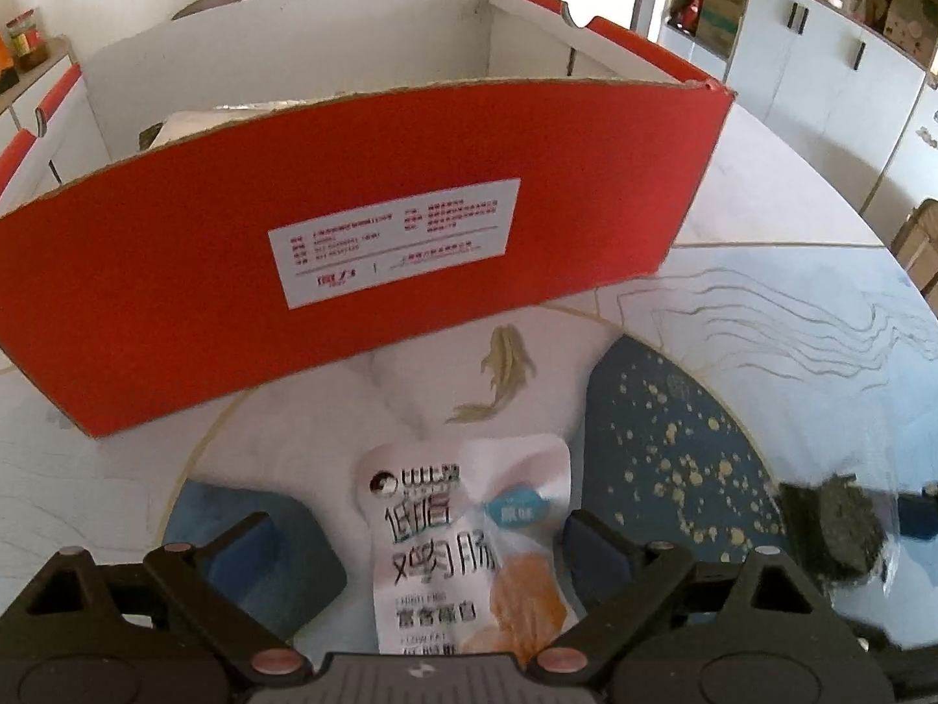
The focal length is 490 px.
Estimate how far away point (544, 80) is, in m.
0.110
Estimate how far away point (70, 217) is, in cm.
9.4
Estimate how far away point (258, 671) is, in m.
0.058
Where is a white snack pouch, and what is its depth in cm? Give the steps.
Position in the image: (463, 518)
Endpoints: (372, 554), (551, 549)
Size in pixels = sqrt((551 - 372)**2 + (554 - 549)**2) = 179 px
Physical size ~ 5.8 cm
Distance from the camera = focal length * physical size / size in pixels = 490 * 5.8 / 179 = 15.9 cm
